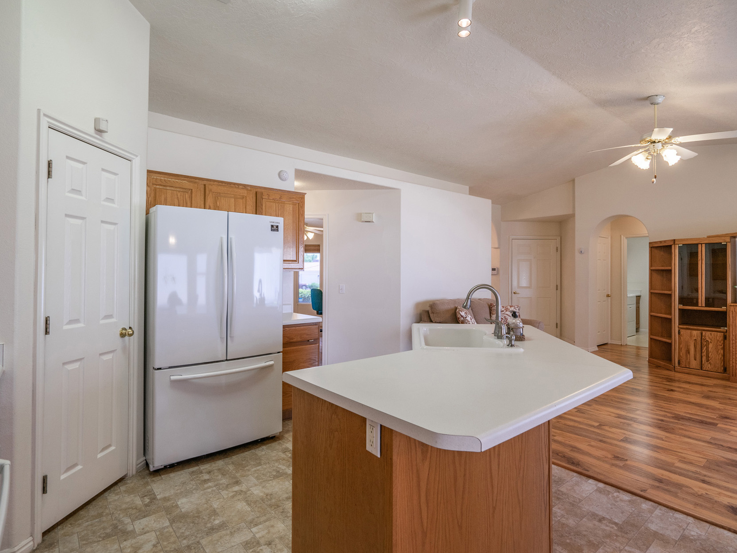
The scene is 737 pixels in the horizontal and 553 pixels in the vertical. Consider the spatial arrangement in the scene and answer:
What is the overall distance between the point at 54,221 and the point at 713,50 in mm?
4166

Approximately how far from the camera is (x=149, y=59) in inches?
108

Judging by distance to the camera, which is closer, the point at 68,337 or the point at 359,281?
the point at 68,337

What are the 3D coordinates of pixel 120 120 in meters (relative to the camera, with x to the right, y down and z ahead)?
(-1.41, -0.89, 2.32)

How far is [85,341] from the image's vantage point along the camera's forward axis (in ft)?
6.90

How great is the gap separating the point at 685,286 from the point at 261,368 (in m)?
5.36

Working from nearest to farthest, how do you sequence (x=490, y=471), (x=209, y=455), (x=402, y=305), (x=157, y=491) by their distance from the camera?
(x=490, y=471), (x=157, y=491), (x=209, y=455), (x=402, y=305)

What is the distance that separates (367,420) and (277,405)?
2.04 m

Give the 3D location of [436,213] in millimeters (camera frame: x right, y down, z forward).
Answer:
(967, -886, 5581)

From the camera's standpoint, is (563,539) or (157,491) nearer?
(563,539)

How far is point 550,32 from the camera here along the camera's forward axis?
262cm

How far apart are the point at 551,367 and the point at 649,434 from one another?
7.43 feet

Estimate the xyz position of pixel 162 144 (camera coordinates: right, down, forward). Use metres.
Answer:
(-1.73, -1.12, 3.43)

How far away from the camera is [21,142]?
1760mm

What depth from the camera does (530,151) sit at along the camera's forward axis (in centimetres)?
499

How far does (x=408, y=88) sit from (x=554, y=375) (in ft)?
8.85

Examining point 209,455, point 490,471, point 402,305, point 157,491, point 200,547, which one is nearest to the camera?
point 490,471

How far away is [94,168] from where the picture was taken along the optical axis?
84.5 inches

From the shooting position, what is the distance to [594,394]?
124 cm

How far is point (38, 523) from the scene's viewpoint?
1845mm

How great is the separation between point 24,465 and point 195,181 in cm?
214

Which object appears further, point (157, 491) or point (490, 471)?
point (157, 491)

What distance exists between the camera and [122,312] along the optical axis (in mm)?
2363
